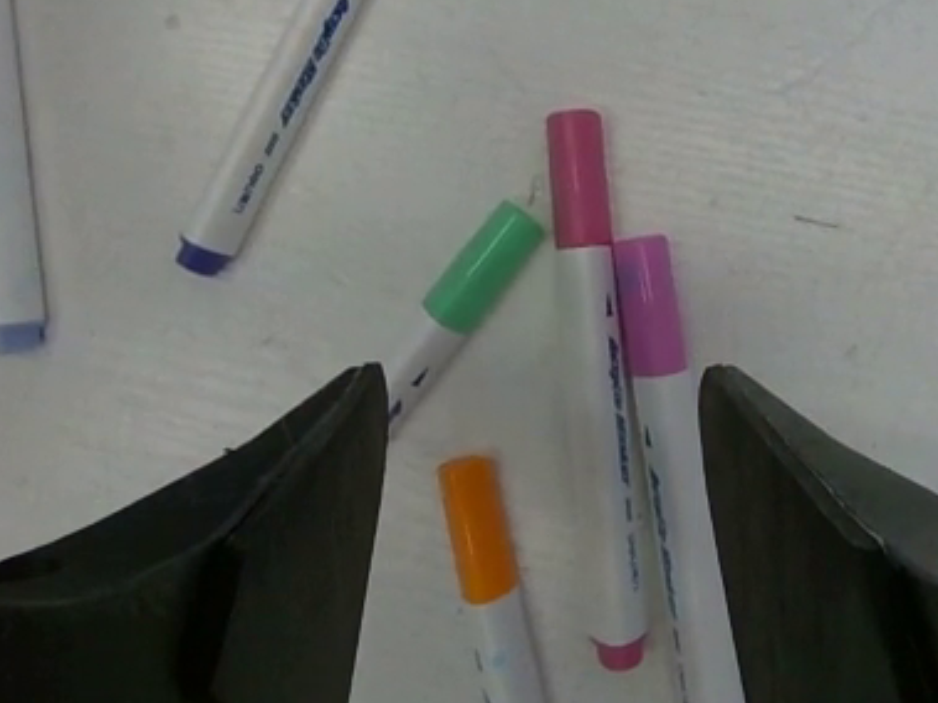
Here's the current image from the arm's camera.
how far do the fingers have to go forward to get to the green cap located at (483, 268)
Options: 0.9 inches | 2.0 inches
2.0 inches
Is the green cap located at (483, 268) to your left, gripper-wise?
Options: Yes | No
Yes
